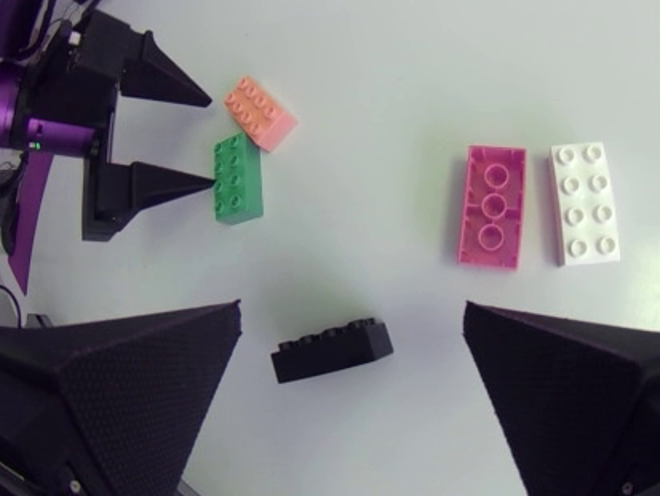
What distance separates the magenta brick at pixel 494,207 from the white brick at pixel 585,199?

5 cm

distance camera pixel 561,191

15 cm

In terms of distance to the camera, which is greater: pixel 392,120 or the black brick at pixel 333,351?

pixel 392,120

Pixel 240,392 vs the white brick at pixel 585,199: how much deeper into the scene is the first?

11 cm

Which object lies further away from the lens, pixel 314,322 or the magenta brick at pixel 494,207?

pixel 314,322

How much distance separates the camera from pixel 298,223?

25 cm

Camera-to-pixel 226,466 range?

25 cm

